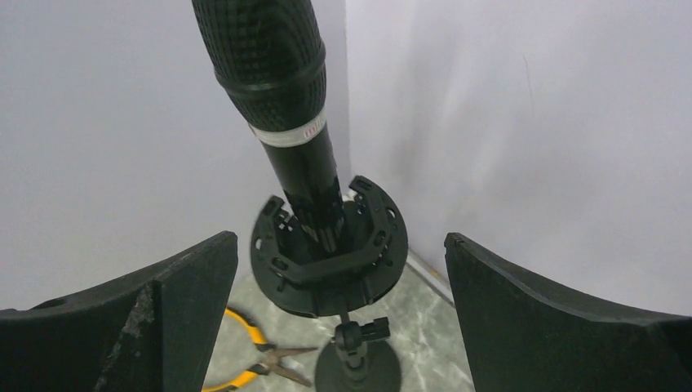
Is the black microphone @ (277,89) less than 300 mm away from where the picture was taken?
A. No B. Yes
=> B. Yes
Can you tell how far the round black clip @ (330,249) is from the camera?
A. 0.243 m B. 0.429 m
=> A. 0.243 m
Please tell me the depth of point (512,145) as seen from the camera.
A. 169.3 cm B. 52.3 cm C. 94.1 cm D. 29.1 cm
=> D. 29.1 cm
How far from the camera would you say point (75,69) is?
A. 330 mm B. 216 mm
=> B. 216 mm
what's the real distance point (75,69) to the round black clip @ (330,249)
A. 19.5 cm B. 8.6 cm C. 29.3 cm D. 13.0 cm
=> A. 19.5 cm
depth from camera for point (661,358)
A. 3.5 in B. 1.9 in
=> B. 1.9 in
